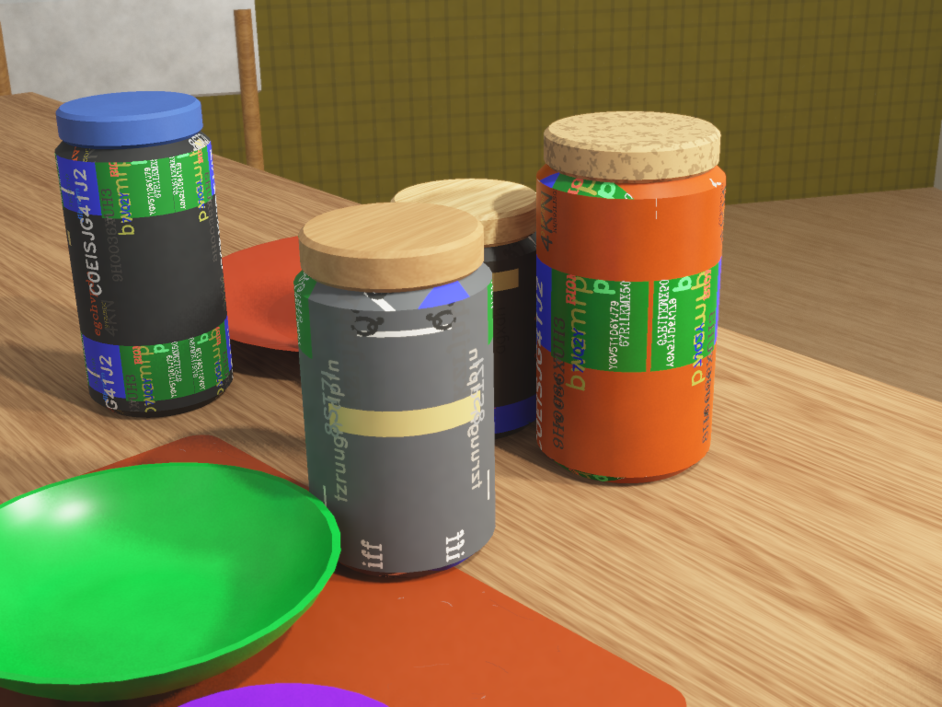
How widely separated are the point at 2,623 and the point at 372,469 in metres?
0.141

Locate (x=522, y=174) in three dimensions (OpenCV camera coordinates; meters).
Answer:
(0.151, -0.529, 3.734)

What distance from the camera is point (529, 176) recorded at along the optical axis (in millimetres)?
3742

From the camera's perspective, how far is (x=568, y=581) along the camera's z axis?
481 mm

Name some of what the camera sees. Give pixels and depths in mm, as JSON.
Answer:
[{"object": "bowl", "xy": [154, 577], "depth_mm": 480}]

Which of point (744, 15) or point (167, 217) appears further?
point (744, 15)

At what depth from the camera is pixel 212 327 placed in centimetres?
62.4

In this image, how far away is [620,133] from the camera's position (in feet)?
1.703

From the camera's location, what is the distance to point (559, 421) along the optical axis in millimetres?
551

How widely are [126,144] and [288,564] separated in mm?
220

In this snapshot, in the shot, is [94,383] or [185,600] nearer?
[185,600]

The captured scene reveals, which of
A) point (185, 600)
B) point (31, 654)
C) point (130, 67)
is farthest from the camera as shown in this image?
point (130, 67)

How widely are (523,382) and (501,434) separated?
0.027 m

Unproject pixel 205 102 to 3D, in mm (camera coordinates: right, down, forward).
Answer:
(-723, -683, 3443)

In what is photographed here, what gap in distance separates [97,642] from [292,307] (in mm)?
346

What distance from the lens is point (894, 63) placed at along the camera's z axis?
3.894 m

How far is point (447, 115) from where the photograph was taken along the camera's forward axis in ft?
11.866

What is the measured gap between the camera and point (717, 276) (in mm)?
536
